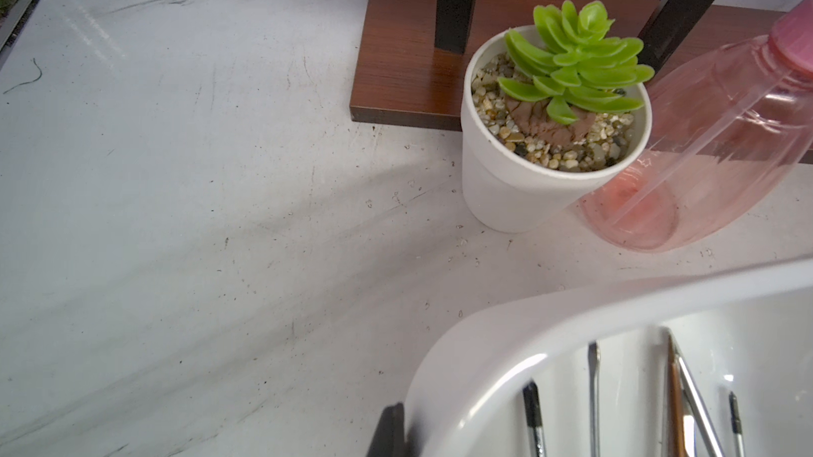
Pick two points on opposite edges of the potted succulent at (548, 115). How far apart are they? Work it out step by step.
Physical size ≈ 9.1 cm
Edges: (494, 37), (598, 187)
Size in pixels = √((598 − 494)² + (187 − 37)²) = 183 px
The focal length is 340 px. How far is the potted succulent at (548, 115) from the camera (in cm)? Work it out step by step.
Depth = focal length × physical size / size in pixels = 340 × 9.1 / 183 = 16.9 cm
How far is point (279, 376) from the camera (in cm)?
19.6
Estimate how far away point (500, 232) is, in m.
0.237
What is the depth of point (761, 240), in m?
0.245
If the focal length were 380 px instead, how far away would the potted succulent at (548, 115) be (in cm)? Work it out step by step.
Depth = focal length × physical size / size in pixels = 380 × 9.1 / 183 = 18.9 cm
